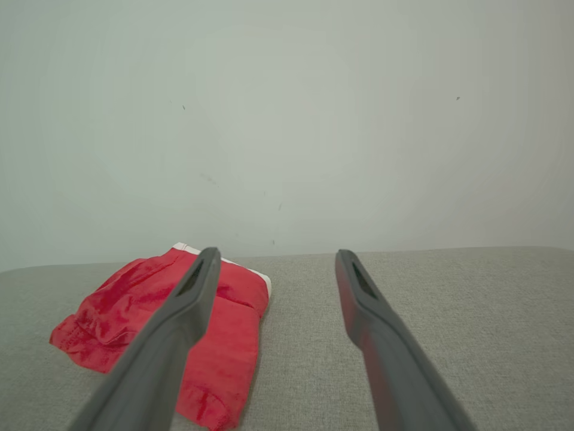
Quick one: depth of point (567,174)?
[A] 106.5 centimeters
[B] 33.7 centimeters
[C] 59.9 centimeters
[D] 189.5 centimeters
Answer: [C]
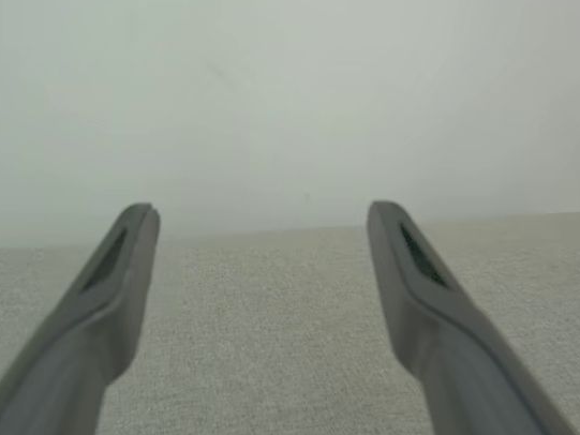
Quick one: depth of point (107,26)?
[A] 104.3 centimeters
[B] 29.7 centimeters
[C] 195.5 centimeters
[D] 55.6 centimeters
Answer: [D]
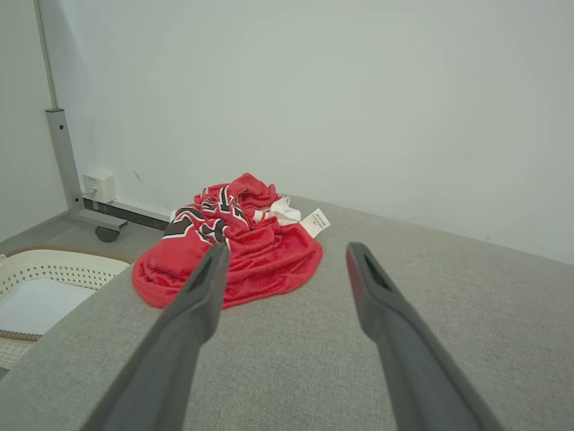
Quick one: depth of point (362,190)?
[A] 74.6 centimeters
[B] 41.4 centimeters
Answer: [A]
